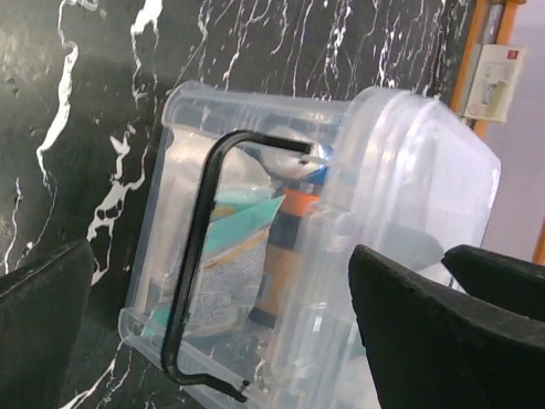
**Question:** How far laterally do the gripper fingers have to travel to be aligned with the black handle?
**Answer:** left 6 millimeters

**Question:** how much further does the gripper need to advance to be level with the black handle
**Answer:** 22 millimeters

